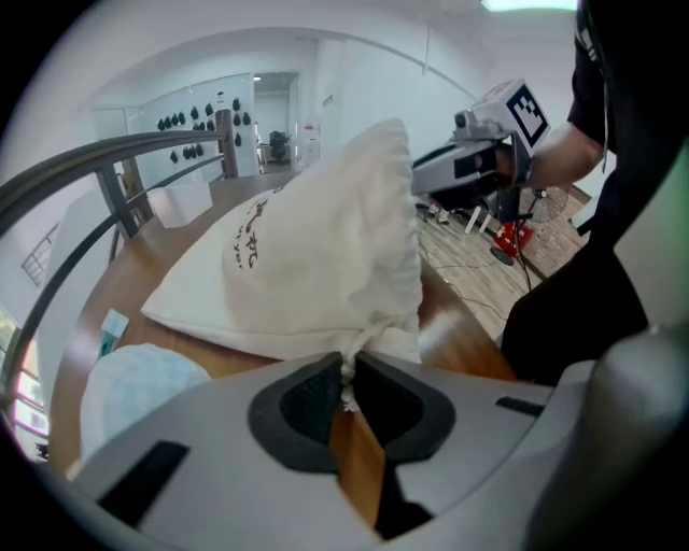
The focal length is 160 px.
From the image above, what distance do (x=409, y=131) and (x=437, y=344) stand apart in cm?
266.6

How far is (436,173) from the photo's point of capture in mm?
129

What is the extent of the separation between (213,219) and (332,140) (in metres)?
2.204

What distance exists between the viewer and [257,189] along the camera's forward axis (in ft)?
1.361

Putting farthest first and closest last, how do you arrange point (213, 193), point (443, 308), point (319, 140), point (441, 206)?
point (319, 140) > point (213, 193) > point (441, 206) > point (443, 308)

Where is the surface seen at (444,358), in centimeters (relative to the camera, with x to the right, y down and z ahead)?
(8.9, 7.7, 12.4)

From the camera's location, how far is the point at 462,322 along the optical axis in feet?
0.500

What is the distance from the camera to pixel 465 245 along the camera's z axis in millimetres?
1868

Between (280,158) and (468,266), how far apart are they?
6.274m

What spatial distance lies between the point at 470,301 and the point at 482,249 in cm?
123.8

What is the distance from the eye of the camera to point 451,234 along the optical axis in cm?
205.9

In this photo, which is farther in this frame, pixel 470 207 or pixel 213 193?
pixel 213 193

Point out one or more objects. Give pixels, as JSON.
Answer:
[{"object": "bunched cloth", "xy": [312, 258]}, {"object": "white drawstring", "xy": [347, 368]}]

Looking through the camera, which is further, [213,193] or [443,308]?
[213,193]

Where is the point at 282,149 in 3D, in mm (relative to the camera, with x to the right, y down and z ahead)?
(-2174, -4281, 4557)

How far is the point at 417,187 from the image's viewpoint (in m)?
0.140

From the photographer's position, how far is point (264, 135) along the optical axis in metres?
4.172

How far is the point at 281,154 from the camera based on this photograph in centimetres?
466.9
